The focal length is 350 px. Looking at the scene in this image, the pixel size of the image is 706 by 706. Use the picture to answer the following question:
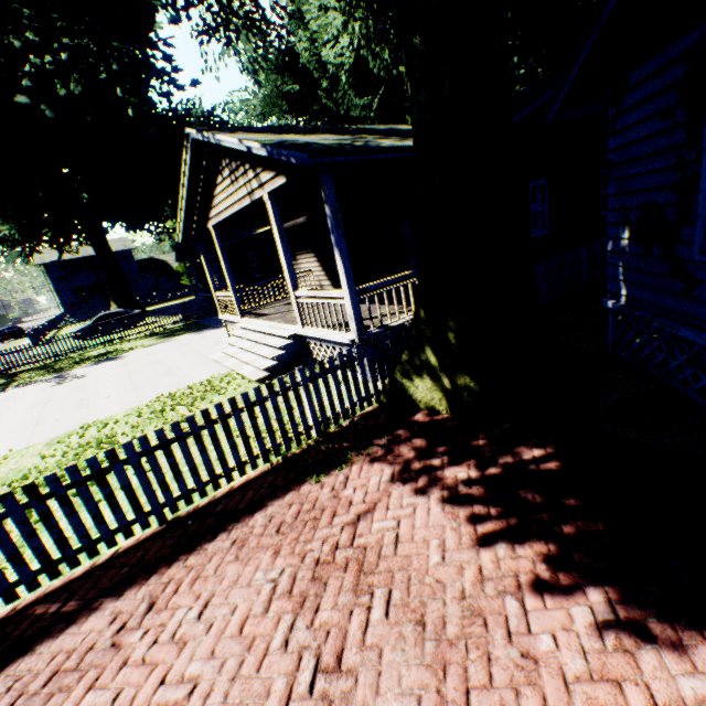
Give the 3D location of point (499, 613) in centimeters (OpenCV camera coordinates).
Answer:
(118, 211, 285)

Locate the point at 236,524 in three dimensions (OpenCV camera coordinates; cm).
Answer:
(-147, 216, 445)

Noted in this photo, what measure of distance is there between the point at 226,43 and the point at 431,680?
1536 cm

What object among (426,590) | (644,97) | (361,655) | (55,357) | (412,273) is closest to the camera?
(361,655)

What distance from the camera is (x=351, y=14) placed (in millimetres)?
13000

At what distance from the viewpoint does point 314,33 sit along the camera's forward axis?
127 feet

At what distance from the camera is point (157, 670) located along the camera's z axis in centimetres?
298

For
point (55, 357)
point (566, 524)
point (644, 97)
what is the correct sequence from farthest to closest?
point (55, 357), point (644, 97), point (566, 524)

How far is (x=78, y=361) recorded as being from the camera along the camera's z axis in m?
18.1

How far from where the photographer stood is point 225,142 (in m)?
8.10

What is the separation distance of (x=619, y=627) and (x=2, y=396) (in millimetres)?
19734

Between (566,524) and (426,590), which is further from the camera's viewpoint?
(566,524)

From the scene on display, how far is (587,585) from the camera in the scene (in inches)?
115

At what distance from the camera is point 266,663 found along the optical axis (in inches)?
112

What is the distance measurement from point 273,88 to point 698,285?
5194 cm

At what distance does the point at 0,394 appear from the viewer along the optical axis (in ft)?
48.0

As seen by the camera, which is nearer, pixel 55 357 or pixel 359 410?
pixel 359 410

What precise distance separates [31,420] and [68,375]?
19.5 feet

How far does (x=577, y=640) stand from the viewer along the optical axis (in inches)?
101

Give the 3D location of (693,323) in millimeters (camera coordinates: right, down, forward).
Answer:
(4429, -380, 4594)

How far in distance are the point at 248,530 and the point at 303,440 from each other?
1.88m

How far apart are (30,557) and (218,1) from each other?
44.9 ft

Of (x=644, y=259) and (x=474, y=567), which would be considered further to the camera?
(x=644, y=259)
